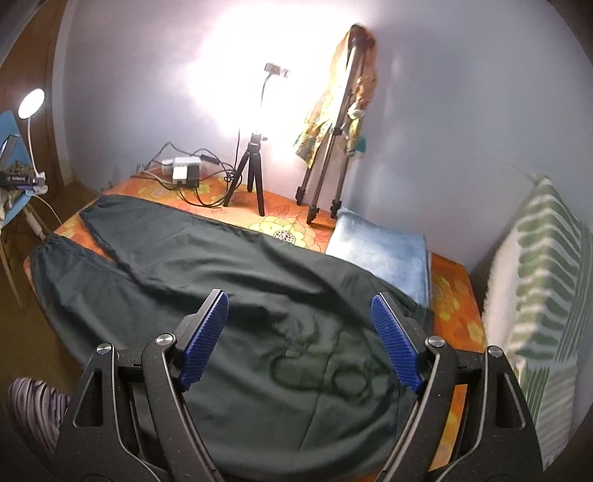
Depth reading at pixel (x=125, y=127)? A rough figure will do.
0.70 m
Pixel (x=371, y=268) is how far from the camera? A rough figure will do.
0.46 m
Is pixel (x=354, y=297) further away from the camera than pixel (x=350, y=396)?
Yes
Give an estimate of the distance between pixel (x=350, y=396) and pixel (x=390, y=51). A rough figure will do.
0.70 m
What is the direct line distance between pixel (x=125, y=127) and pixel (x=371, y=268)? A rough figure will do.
1.06 m
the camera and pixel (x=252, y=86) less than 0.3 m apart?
No
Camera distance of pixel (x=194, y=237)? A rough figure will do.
0.48 m
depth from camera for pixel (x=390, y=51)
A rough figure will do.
0.39 m
